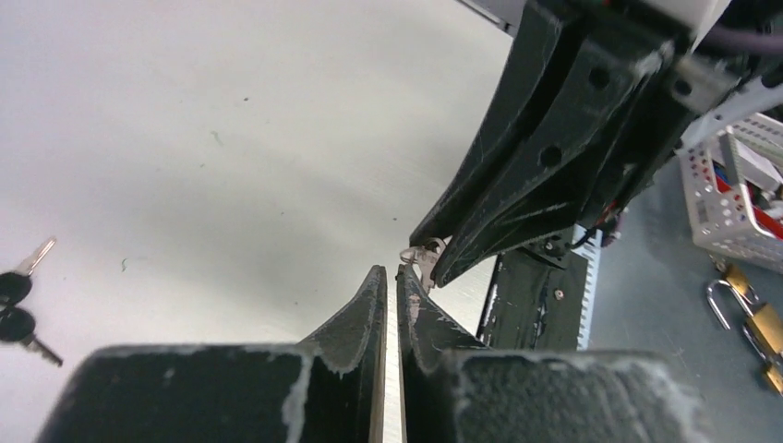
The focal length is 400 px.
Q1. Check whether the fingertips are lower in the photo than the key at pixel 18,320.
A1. no

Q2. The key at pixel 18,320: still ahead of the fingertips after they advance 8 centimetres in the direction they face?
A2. no

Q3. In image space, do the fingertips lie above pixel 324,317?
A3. yes

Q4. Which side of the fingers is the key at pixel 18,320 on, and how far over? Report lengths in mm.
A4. left: 260 millimetres

